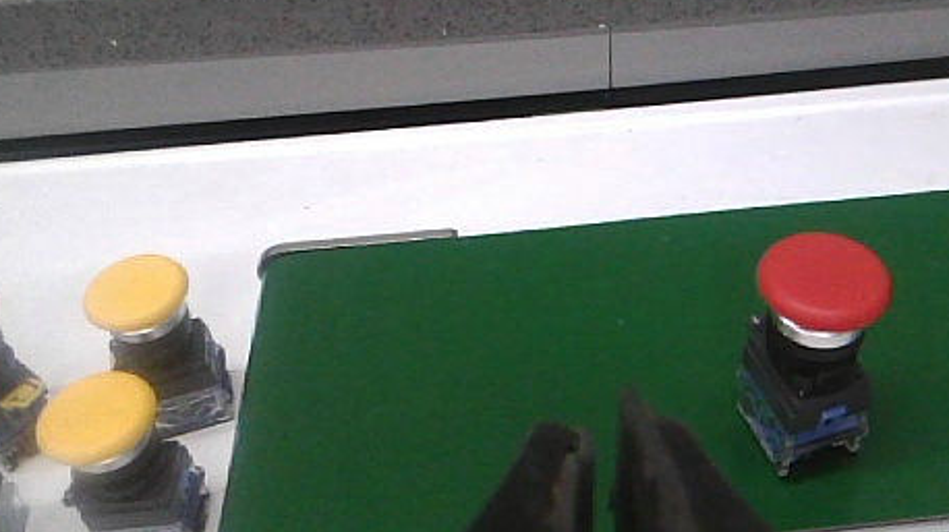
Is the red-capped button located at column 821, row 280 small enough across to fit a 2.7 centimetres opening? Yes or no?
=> No
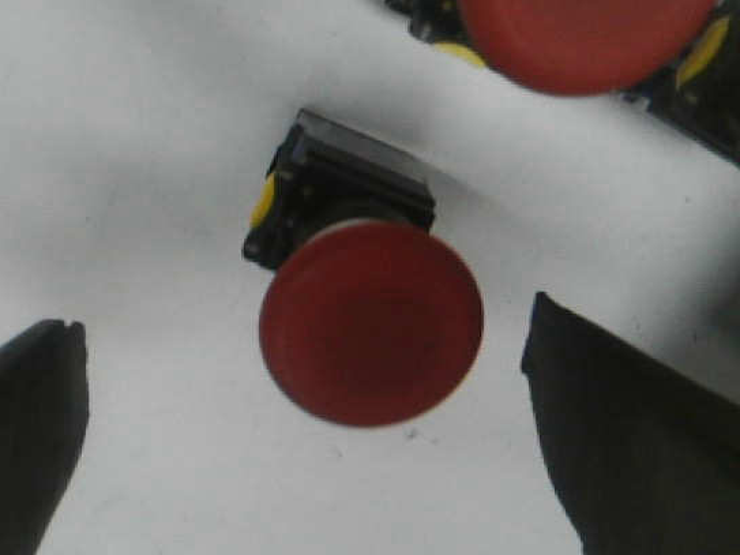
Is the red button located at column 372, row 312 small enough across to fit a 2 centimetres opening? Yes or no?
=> No
